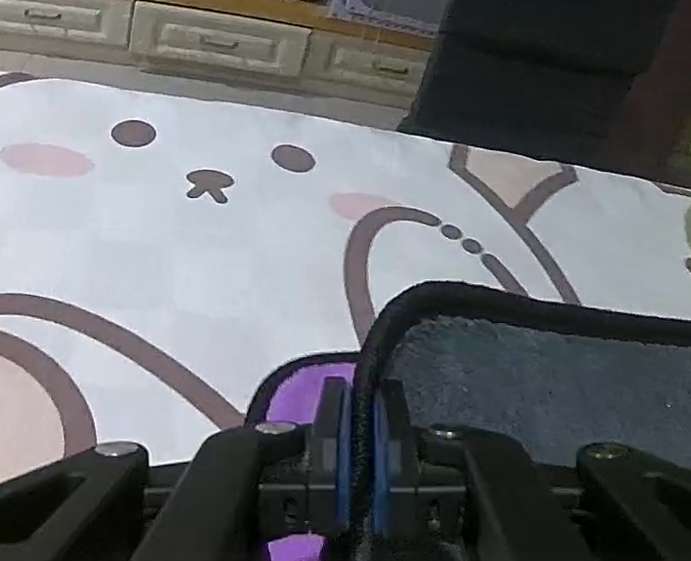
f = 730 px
Question: Looking at this photo, what's the depth of point x=493, y=128? Report lengths in millimetres. Reply in plain English.
Answer: From the lens, point x=493, y=128 is about 1158 mm away.

Question: What distance separates the bunny-print desk at x=172, y=237 from the camera? Report lengths in millimetres. Reply in plain English.
Answer: From the lens, the bunny-print desk at x=172, y=237 is about 323 mm away.

Question: Is point x=552, y=15 at a shallower depth than point x=565, y=241? Reply YES or NO.
Answer: NO.

Question: Tell me the distance from the viewpoint to point x=567, y=240. Report lengths in millimetres. Reply in plain English.
Answer: From the lens, point x=567, y=240 is about 405 mm away.

